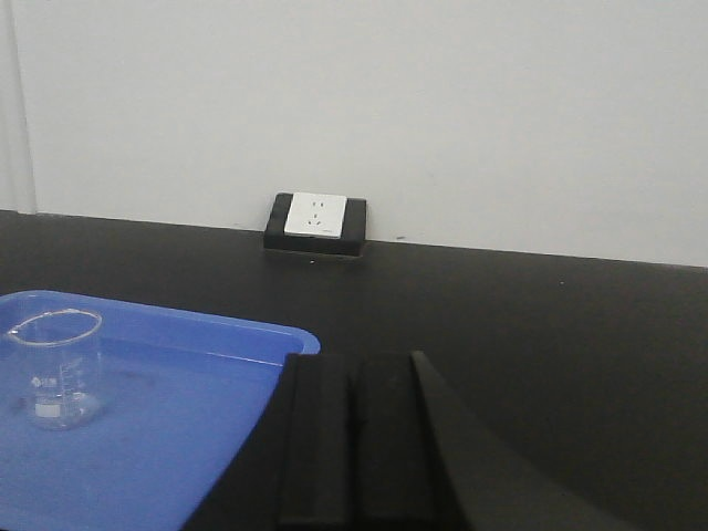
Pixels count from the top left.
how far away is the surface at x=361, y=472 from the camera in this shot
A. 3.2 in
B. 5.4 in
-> A.
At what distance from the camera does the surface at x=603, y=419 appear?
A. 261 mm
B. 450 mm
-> B.
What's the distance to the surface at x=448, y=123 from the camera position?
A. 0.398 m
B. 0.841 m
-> B.
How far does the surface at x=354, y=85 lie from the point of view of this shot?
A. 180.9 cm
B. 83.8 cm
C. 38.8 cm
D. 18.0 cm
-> B.
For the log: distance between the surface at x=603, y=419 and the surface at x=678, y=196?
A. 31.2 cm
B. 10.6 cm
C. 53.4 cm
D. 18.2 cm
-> C.
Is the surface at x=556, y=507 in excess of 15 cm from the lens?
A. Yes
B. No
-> B.
